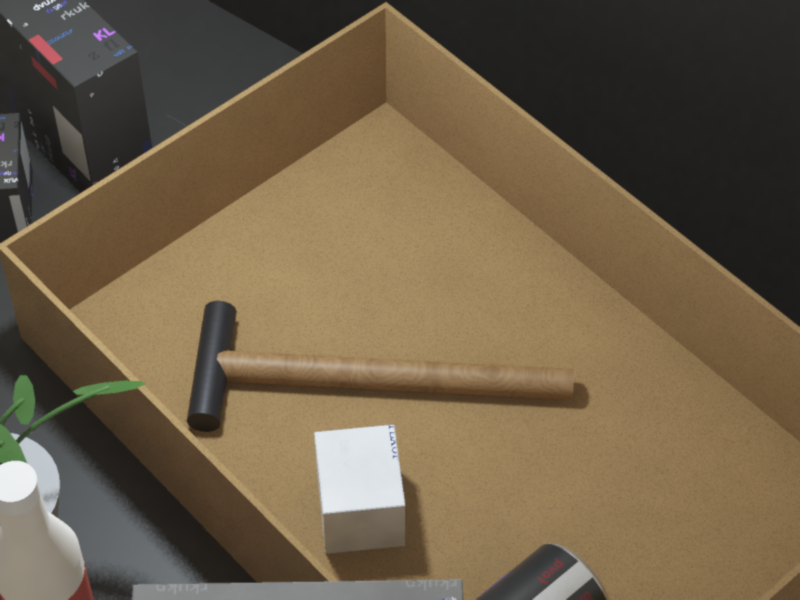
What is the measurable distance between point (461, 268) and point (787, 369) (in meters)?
0.296

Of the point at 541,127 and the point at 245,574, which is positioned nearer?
the point at 245,574

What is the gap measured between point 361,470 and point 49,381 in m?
0.289

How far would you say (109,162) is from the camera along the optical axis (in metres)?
1.623

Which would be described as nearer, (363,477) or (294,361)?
(363,477)

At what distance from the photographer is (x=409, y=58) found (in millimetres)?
1653

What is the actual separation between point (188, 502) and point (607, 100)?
582 mm

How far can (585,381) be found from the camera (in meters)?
1.544

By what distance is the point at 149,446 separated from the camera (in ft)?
4.786

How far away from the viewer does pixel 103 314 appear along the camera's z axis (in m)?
1.585

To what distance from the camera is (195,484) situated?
1420mm

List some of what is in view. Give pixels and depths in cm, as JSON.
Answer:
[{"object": "hammer", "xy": [347, 372], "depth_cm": 152.1}]

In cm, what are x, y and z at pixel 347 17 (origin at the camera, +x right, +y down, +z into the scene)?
(-5.3, -28.7, 195.1)

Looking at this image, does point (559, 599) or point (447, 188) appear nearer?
point (559, 599)

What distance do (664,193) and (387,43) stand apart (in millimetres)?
322

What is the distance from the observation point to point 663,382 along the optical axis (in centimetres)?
154.3

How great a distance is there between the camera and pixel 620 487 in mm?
1484

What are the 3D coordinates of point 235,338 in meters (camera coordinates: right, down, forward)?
(-0.134, 0.031, 1.570)
